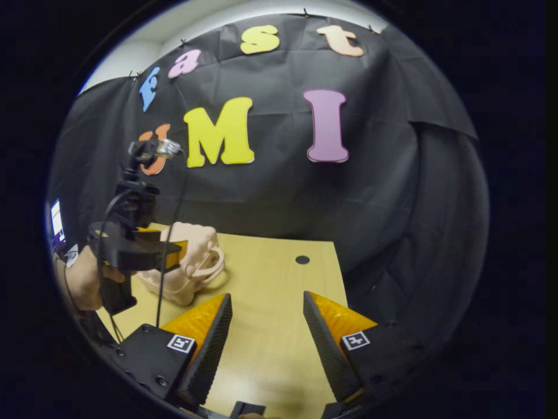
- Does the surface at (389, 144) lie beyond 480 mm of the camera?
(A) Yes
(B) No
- (A)
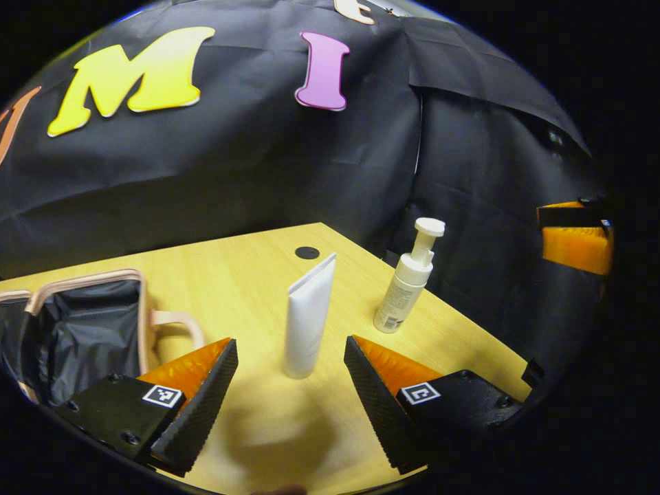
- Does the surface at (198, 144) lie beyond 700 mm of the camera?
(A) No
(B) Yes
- (A)
